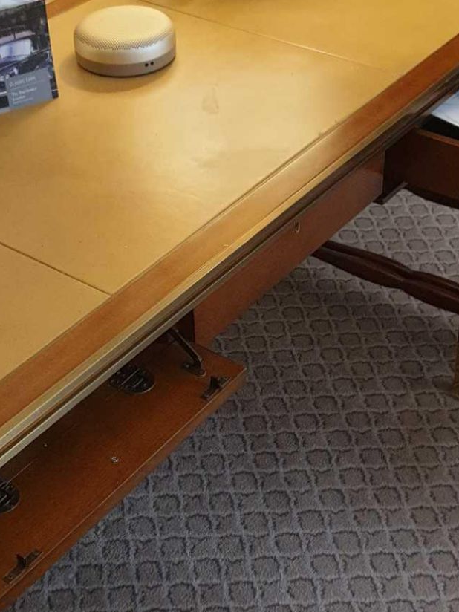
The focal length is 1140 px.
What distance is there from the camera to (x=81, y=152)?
1.34 m

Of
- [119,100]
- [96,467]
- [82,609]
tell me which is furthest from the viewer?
[82,609]

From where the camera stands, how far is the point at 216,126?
4.52 feet

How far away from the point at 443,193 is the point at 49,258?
628 millimetres

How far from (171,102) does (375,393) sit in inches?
32.9

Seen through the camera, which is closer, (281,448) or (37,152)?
(37,152)

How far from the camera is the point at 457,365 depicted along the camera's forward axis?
203cm

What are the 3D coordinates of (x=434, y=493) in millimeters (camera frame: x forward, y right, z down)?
(1892, 334, 306)

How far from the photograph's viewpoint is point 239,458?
1.97m

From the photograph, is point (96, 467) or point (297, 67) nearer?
point (96, 467)

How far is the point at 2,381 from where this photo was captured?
103 cm

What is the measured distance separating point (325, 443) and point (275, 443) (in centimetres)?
9

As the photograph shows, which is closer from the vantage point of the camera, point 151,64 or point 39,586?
point 151,64

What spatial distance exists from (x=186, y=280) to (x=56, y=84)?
18.0 inches

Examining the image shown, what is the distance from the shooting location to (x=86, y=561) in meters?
1.81

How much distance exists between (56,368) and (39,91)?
0.51 meters

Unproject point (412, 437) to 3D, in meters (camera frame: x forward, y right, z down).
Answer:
(1.99, 0.32, 0.23)

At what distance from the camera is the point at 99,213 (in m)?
1.24

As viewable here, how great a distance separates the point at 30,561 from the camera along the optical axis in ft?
3.54

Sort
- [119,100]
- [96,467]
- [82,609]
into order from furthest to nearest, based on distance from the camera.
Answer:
[82,609] > [119,100] > [96,467]

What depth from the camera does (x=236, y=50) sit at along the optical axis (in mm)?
1536

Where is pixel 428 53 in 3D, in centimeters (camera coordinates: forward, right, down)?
(152, 27, -34)

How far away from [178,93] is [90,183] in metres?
0.23
